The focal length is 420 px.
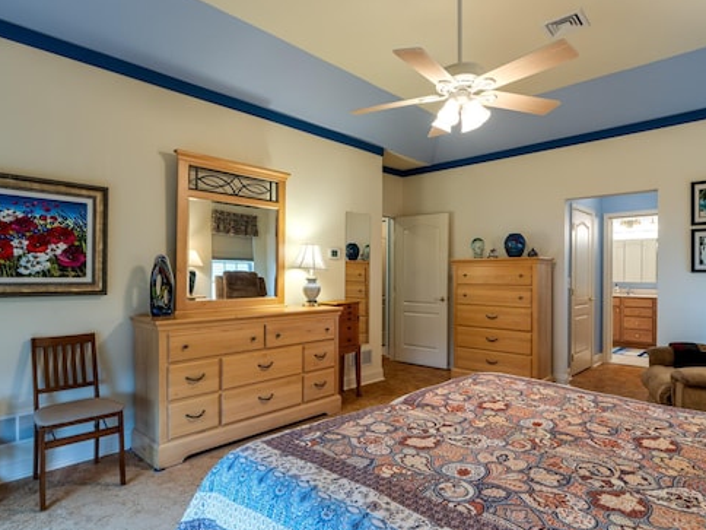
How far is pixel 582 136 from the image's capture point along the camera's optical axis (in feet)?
14.9

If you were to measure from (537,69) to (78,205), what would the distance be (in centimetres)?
285

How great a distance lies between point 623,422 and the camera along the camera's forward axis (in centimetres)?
169

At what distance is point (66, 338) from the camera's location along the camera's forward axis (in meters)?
2.70

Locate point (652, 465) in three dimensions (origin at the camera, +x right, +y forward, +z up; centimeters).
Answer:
(92, 133, -61)

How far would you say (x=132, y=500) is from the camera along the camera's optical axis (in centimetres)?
237

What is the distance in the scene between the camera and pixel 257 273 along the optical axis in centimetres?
374

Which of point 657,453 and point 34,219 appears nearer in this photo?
point 657,453

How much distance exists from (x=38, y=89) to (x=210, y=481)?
268cm

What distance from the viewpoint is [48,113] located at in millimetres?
2672

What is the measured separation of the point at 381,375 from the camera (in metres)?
5.01

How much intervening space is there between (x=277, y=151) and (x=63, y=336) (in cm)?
231

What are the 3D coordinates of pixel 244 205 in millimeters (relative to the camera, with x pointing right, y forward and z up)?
(-934, 3618, 516)

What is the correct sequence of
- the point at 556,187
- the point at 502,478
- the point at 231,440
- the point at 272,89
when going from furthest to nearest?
1. the point at 556,187
2. the point at 272,89
3. the point at 231,440
4. the point at 502,478

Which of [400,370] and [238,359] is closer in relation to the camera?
[238,359]

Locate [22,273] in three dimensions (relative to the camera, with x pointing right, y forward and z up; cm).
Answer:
(-204, 259, -5)

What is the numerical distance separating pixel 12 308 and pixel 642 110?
533 cm

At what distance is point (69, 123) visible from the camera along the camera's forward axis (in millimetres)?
2755

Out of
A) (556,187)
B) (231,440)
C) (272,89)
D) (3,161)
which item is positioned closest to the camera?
(3,161)

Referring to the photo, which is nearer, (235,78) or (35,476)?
(35,476)

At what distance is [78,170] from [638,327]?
7.98 m

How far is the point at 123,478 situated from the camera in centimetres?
251

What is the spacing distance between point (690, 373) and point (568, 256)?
7.08 feet
